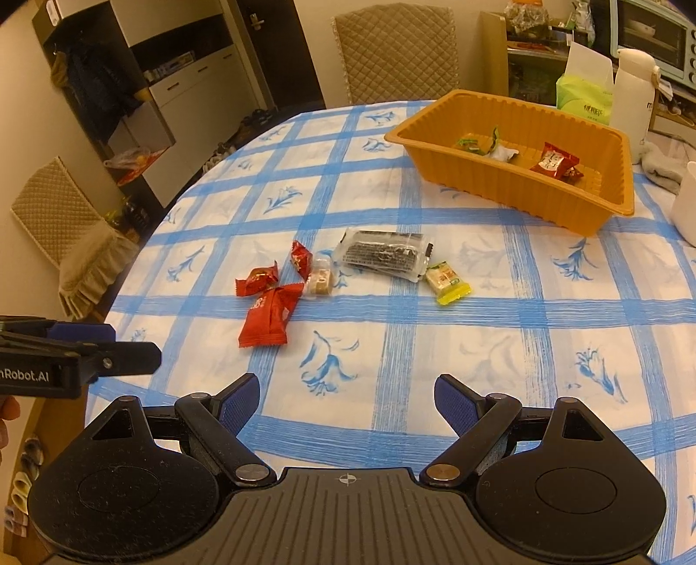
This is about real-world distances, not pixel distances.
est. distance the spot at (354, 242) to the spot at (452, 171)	14.0 centimeters
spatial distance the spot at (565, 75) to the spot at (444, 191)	39.0 centimeters
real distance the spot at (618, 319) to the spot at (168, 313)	46.0 centimeters
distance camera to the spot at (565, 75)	37.5 centimeters
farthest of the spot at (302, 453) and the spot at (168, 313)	The spot at (168, 313)
